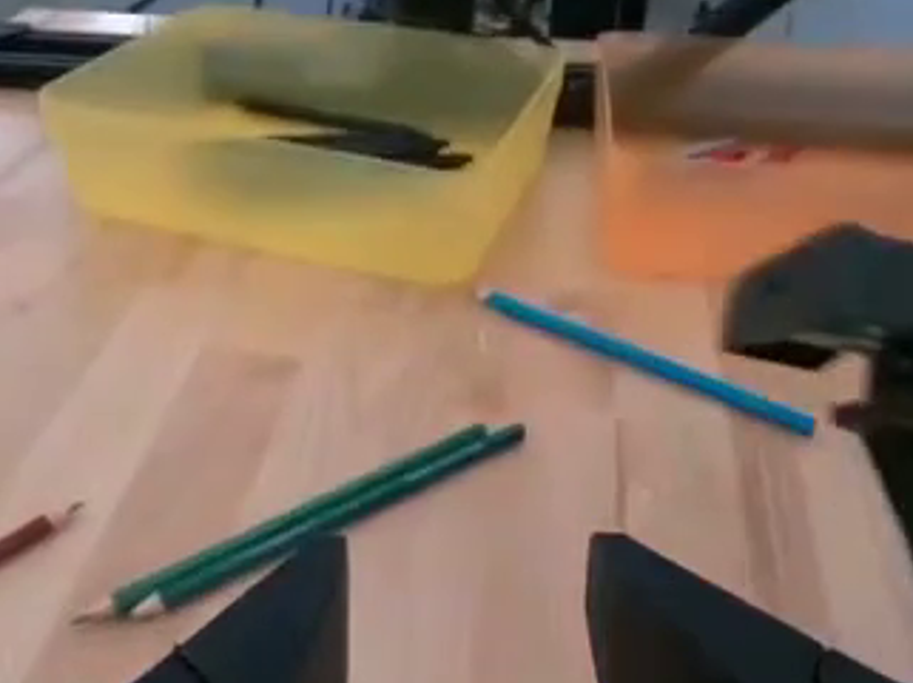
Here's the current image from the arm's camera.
viewer distance to the blue pencil near (612, 345) = 42 centimeters
